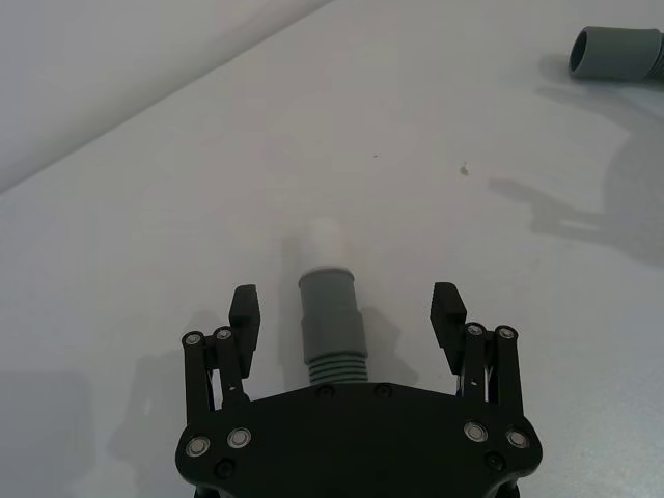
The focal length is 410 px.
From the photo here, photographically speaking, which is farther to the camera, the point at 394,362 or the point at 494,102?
the point at 494,102

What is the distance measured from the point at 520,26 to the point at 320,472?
1.121ft

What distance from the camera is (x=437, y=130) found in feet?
0.832

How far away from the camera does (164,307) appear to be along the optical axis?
0.603 ft

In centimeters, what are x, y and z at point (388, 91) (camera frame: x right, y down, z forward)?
(3.8, -10.4, 26.7)

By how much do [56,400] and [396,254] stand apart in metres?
0.160

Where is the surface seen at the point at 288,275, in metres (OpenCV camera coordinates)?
(-0.020, 0.012, 0.197)

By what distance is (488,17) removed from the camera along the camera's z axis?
31.1 cm

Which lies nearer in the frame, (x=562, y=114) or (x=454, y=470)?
(x=454, y=470)

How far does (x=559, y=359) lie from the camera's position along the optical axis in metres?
0.182

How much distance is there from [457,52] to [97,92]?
239mm

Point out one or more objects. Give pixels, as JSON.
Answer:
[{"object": "white stub", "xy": [327, 242]}]

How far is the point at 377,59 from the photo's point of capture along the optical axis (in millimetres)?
282

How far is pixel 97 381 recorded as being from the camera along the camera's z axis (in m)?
0.166

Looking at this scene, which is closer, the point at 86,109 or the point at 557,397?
the point at 557,397

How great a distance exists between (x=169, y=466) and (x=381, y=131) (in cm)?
20.4

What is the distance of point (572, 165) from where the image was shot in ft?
0.794

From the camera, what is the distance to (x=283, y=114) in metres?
0.249
